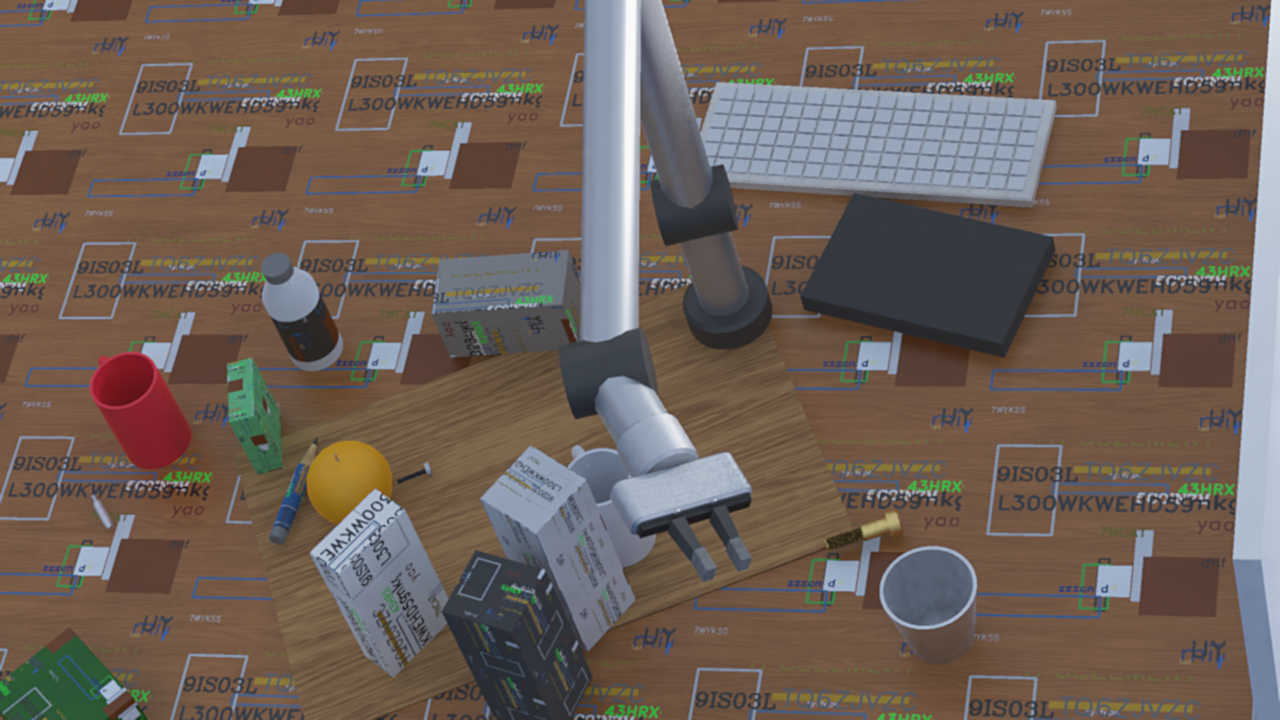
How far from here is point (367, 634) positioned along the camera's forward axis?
9.890 ft

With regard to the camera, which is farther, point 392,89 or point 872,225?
point 392,89

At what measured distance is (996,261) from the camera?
3.175m

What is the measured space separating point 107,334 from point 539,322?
490mm

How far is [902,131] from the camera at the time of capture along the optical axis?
3309 mm

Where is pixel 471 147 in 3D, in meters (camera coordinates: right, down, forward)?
(-0.177, -0.223, 3.449)

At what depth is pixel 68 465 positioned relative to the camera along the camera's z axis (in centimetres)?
331.0

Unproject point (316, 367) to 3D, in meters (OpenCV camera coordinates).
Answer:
(-0.326, 0.008, 3.309)

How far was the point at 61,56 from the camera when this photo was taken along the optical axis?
12.038 feet

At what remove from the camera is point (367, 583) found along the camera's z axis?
9.724ft

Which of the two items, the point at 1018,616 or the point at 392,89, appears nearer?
the point at 1018,616

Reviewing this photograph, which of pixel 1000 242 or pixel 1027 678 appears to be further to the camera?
pixel 1000 242

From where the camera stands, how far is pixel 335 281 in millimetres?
3379

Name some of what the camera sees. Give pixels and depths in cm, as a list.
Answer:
- bottle (299, 314): 324.3 cm
- box (517, 640): 285.6 cm

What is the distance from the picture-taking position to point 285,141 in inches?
138.35

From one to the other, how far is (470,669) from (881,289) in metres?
0.571

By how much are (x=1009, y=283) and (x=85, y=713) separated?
96.5cm

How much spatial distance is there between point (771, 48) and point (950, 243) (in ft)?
1.180
